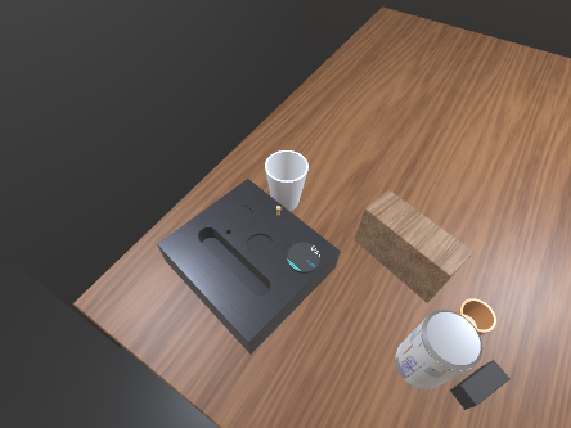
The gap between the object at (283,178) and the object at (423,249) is 11 cm.
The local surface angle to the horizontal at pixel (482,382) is 0°.
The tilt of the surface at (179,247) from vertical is 90°.
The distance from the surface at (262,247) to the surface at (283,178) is 16 cm.
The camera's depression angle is 55°.
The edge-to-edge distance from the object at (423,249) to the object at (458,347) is 6 cm.
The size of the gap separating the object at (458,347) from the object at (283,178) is 27 cm.
